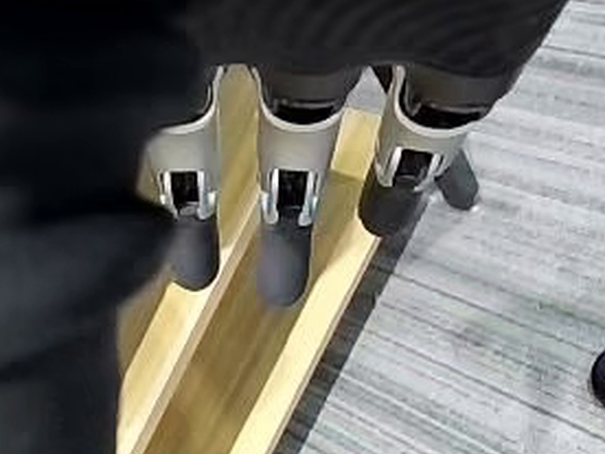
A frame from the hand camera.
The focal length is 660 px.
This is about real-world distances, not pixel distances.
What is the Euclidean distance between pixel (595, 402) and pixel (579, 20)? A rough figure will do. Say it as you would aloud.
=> thirty-five centimetres
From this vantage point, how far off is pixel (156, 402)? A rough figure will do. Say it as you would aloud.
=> forty-one centimetres
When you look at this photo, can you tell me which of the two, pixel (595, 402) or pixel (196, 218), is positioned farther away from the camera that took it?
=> pixel (595, 402)
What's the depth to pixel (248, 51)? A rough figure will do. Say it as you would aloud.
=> nine centimetres
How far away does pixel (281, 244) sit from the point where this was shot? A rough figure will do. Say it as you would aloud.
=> seventeen centimetres
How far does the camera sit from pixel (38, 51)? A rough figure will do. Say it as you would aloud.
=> five centimetres
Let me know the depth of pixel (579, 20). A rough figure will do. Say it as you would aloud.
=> sixty-seven centimetres
